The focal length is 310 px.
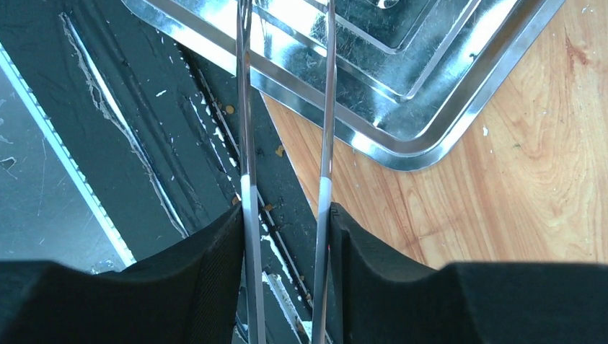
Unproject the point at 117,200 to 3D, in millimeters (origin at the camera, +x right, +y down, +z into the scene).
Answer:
(-149, 23, 245)

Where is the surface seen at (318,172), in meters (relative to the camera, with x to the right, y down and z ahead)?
(0.011, 0.000, 0.233)

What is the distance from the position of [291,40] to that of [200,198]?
0.137 m

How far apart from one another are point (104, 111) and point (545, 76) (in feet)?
1.014

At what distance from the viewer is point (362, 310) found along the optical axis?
0.073 metres

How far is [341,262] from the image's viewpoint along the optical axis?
105 millimetres

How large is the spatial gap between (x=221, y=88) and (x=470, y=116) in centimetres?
17.7

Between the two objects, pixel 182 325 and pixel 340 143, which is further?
pixel 340 143

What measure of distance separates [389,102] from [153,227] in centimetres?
20.8

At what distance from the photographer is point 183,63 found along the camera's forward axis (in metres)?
0.217

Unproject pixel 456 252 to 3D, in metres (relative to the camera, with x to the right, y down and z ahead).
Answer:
(0.121, 0.063, 0.245)

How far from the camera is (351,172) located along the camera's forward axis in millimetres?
232

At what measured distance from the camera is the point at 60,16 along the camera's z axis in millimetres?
209

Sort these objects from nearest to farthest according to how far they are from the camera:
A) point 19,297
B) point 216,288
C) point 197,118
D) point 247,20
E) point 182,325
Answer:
point 19,297 → point 182,325 → point 216,288 → point 247,20 → point 197,118

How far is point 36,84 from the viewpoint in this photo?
0.728ft

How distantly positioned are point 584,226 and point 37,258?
44.3cm

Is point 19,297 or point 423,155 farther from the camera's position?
point 423,155

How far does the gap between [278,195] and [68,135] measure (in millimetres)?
168

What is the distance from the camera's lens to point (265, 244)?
0.829 ft

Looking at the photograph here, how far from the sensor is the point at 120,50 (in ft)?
0.710

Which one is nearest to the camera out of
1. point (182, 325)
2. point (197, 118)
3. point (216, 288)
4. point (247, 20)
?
point (182, 325)

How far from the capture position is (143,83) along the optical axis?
222 mm

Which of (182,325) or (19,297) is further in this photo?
(182,325)
